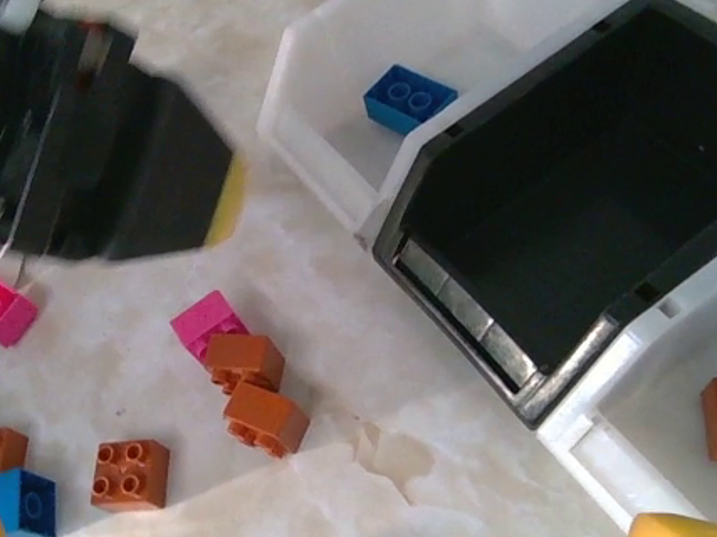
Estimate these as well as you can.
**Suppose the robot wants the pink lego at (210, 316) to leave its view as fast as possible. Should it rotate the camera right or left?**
right

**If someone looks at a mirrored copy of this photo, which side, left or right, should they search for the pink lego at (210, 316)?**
right

